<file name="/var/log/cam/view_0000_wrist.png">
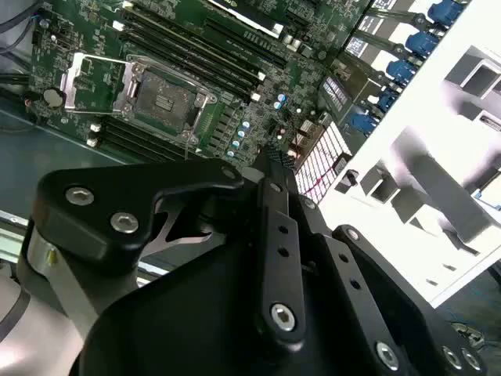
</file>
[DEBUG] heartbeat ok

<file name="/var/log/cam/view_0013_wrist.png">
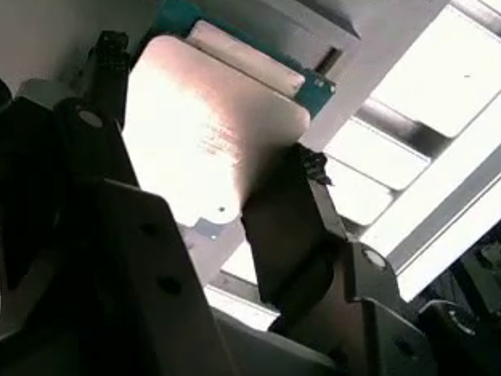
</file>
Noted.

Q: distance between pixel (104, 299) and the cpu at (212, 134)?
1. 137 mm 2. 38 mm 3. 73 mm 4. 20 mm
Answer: 3.
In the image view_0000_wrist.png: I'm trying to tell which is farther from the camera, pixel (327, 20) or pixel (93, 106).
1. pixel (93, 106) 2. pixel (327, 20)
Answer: 1.
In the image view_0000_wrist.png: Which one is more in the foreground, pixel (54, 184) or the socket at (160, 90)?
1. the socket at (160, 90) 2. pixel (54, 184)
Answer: 2.
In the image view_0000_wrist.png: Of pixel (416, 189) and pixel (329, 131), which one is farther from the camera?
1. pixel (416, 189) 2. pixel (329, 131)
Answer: 1.
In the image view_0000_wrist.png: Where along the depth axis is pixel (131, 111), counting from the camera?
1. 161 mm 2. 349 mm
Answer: 2.
